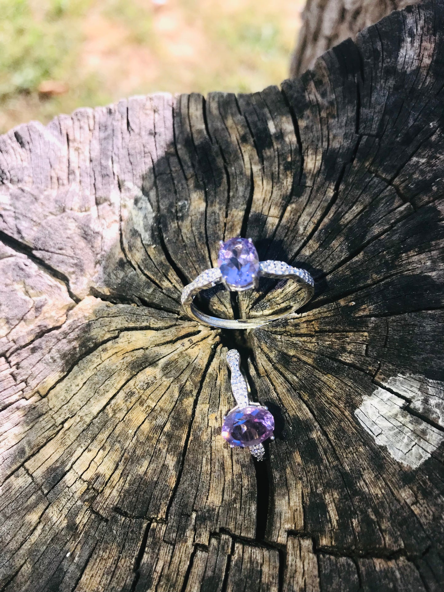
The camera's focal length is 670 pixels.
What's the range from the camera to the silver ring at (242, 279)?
10.4 centimeters or so.
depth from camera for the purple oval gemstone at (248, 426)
Roughly 9.5 centimeters.
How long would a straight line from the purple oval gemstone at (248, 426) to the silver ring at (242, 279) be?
I get 2.3 centimeters.
